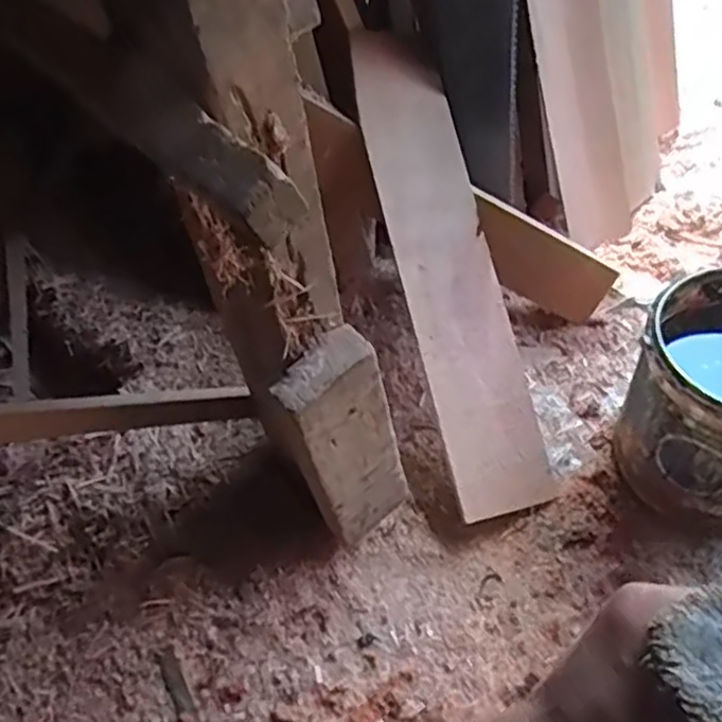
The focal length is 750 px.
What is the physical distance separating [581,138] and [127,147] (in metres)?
0.54

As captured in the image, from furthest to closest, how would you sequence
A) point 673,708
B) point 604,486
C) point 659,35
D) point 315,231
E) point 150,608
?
point 659,35 → point 604,486 → point 150,608 → point 315,231 → point 673,708

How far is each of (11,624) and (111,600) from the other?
82 millimetres

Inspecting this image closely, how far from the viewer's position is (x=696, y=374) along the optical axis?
26.95 inches

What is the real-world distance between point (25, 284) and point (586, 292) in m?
0.64

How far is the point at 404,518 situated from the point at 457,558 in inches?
2.47

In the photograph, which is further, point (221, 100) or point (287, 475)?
point (287, 475)

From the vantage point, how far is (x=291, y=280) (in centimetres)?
46.3

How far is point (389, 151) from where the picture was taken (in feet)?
2.59

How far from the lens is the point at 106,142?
81.2 cm

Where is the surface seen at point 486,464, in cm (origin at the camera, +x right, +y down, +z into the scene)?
(12.2, 10.1, 72.5)

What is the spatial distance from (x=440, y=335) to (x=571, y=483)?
203 millimetres

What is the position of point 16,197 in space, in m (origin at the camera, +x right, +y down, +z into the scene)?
(-0.414, -0.196, 0.896)

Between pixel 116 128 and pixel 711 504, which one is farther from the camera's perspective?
pixel 116 128

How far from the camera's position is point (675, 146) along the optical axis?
1.13 metres

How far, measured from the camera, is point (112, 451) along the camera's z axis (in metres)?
0.71

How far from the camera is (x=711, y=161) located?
42.98 inches

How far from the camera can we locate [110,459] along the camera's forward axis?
705 mm

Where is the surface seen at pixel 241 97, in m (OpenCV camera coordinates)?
(-0.058, -0.129, 0.364)

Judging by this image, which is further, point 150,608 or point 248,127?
point 150,608

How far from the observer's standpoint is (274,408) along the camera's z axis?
0.69m

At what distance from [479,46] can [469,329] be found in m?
0.32

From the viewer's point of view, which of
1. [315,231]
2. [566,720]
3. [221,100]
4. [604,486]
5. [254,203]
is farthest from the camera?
[604,486]
